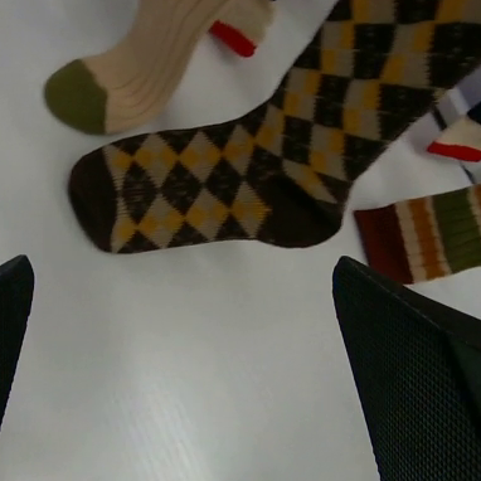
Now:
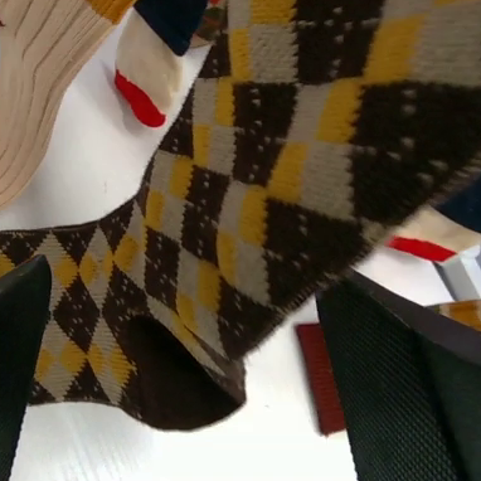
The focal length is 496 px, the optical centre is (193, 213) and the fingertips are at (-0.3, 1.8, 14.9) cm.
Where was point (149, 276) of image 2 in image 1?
[286, 147]
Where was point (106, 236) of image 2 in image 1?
[245, 128]
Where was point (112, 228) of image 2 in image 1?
[251, 122]
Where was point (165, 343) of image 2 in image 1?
[290, 191]
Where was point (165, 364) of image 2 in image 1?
[290, 205]
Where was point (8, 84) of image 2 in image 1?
[150, 30]
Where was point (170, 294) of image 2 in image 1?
[304, 153]
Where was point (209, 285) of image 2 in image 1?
[336, 140]
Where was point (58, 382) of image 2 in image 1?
[210, 228]
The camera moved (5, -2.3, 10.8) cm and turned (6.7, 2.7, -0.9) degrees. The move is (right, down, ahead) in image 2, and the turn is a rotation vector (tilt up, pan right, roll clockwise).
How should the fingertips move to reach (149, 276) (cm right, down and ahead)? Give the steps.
In image 1: (286, 147)
Lens distortion: small
Without the rotation = (286, 147) rotated by (-6.7, -2.7, 0.9) degrees = (262, 207)
Disparity in x = 262 - 149 = 113 px
Pixels from centre = 262 - 193 = 69 px
Depth = (focal length * move right - pixels from centre * move ahead) / disparity = (496 * 5 - 69 * 10.8) / 113 = (2480 - 745.2) / 113 = 1734.8 / 113 = 15.4 cm
Right of the camera = (x - centre x) * depth / focal length = (149 - 193) * 15.4 / 496 = -1.4 cm
Down from the camera = (y - centre y) * depth / focal length = (276 - 213) * 15.4 / 496 = 2.0 cm
From the fingertips = (right, down, depth) - fingertips = (-1.4, 2.0, 15.4) - (-0.3, 1.8, 14.9) = (-1.1, 0.2, 0.5) cm
Would the fingertips close on that exact spot? yes
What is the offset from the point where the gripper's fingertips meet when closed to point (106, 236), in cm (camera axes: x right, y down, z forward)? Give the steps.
In image 1: (245, 128)
Lens distortion: small
Without the rotation = (245, 128) rotated by (-6.7, -2.7, 0.9) degrees = (222, 188)
Disparity in x = 222 - 106 = 116 px
Pixels from centre = 222 - 193 = 29 px
Depth = (focal length * move right - pixels from centre * move ahead) / disparity = (496 * 5 - 29 * 10.8) / 116 = (2480 - 313.2) / 116 = 2166.8 / 116 = 18.7 cm
Right of the camera = (x - centre x) * depth / focal length = (106 - 193) * 18.7 / 496 = -3.3 cm
Down from the camera = (y - centre y) * depth / focal length = (236 - 213) * 18.7 / 496 = 0.9 cm
From the fingertips = (right, down, depth) - fingertips = (-3.3, 0.9, 18.7) - (-0.3, 1.8, 14.9) = (-3.0, -0.9, 3.8) cm
Would the fingertips close on that exact spot? no
